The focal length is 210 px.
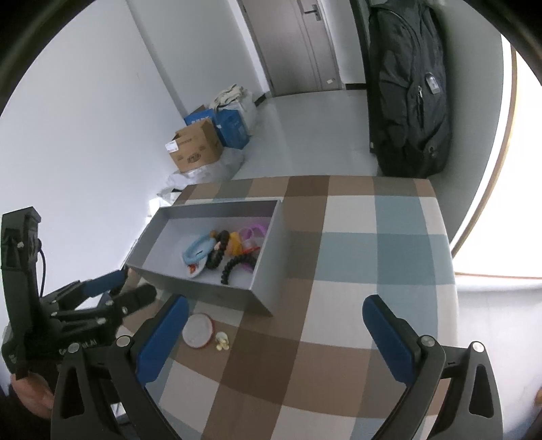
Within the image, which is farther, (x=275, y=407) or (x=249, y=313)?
(x=249, y=313)

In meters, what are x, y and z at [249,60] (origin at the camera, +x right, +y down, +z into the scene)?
(-0.305, -1.952, 1.705)

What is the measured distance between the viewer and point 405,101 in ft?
0.884

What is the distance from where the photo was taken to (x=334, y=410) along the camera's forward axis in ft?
0.398

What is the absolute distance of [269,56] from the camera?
1719 millimetres

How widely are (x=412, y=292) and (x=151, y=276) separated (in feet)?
0.896

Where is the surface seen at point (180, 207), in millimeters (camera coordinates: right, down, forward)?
(-125, -37, 251)

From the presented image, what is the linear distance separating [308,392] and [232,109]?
1541mm

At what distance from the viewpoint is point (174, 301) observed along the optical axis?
9.3 cm

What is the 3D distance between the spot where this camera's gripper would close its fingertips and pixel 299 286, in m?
0.082

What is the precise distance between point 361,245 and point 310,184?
0.129 metres

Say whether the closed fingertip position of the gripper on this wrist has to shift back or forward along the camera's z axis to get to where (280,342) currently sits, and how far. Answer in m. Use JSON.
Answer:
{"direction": "forward", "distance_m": 0.045}

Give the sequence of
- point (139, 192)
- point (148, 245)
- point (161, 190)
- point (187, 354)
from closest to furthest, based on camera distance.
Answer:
point (187, 354) → point (148, 245) → point (139, 192) → point (161, 190)

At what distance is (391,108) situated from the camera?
0.305m

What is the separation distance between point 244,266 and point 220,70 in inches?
76.02

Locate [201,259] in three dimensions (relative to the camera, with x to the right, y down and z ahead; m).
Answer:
(-0.088, 0.028, 0.235)

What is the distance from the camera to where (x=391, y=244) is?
20.3cm

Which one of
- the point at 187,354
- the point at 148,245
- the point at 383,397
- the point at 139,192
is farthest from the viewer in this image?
the point at 139,192

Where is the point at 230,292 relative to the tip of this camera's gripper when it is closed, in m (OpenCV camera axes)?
(-0.038, 0.009, 0.032)

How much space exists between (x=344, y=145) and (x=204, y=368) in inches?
48.97

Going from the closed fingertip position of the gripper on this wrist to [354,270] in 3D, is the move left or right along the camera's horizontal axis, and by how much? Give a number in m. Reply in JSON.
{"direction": "right", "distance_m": 0.078}

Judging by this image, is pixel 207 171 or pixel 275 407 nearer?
pixel 275 407

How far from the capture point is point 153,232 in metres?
0.254

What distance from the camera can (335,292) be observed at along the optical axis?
19.1cm

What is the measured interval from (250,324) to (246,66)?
8.020 feet

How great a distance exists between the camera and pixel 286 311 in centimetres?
19.3

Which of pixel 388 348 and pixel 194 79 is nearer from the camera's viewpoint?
pixel 388 348
